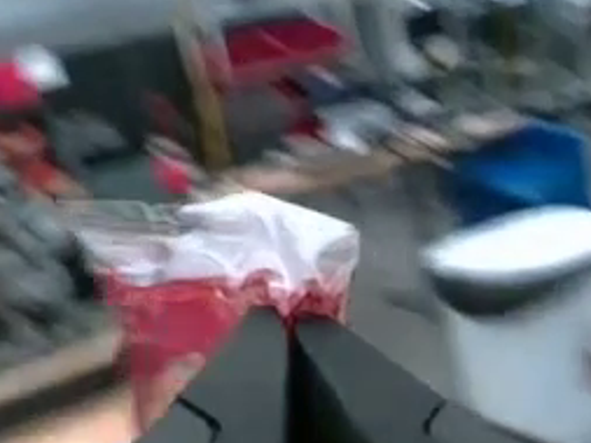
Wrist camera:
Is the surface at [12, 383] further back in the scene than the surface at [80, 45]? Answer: no
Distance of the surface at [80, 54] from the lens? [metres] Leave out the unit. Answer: 4.76
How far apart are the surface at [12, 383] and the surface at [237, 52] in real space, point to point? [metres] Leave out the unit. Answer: 4.57
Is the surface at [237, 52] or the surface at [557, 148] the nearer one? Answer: surface at [557, 148]
